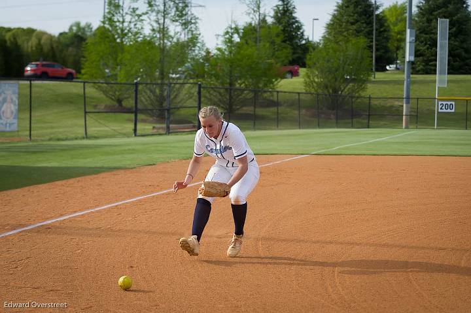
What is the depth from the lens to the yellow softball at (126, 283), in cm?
509.0
